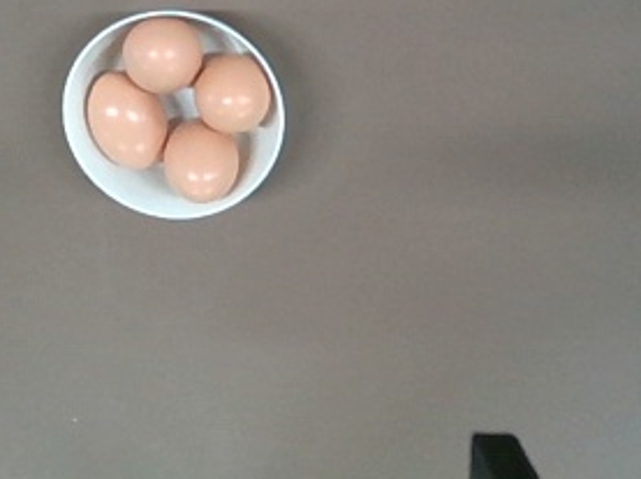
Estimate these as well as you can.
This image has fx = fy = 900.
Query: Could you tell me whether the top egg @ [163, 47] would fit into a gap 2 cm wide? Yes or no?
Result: No.
